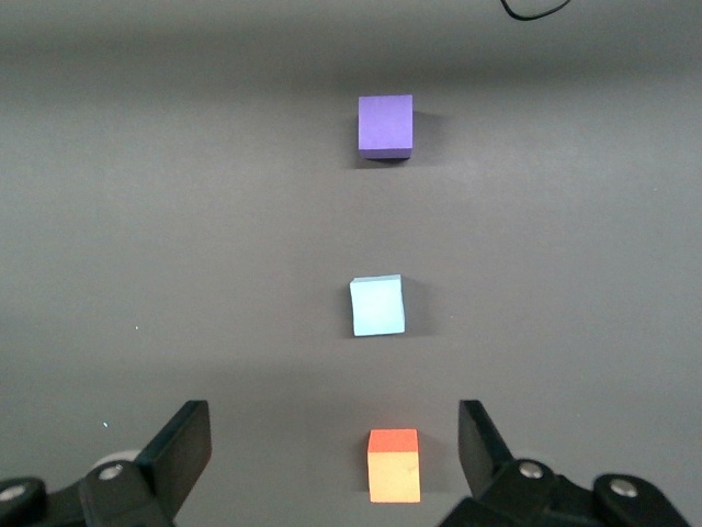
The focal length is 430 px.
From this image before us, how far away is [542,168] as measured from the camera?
522 millimetres

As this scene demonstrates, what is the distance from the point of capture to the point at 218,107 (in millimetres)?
559

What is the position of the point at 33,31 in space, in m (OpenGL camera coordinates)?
(-0.439, 0.321, -0.578)

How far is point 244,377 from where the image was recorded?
581 millimetres

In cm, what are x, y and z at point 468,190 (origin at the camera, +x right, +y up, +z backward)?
(14.4, 9.4, -53.3)

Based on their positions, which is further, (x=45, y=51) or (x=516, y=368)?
(x=45, y=51)

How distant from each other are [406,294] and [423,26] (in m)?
0.336

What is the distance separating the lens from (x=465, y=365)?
21.57 inches

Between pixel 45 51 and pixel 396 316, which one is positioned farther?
pixel 45 51

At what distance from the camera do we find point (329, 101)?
543 millimetres

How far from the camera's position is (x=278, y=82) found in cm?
54.8

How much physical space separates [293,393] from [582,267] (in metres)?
0.408

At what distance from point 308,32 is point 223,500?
0.646 m

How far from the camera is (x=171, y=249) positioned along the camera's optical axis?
22.81 inches

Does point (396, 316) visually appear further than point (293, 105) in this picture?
No

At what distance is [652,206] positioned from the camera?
1.676ft

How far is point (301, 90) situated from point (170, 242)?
268mm

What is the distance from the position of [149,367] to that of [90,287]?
0.463ft

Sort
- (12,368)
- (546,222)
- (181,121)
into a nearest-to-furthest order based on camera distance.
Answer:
(546,222), (181,121), (12,368)

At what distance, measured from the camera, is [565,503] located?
0.324ft

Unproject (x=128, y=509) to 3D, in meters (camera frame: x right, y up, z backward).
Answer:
(-0.046, -0.050, -0.087)

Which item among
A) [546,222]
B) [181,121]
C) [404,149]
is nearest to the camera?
[404,149]

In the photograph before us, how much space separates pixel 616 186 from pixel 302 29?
0.440 meters
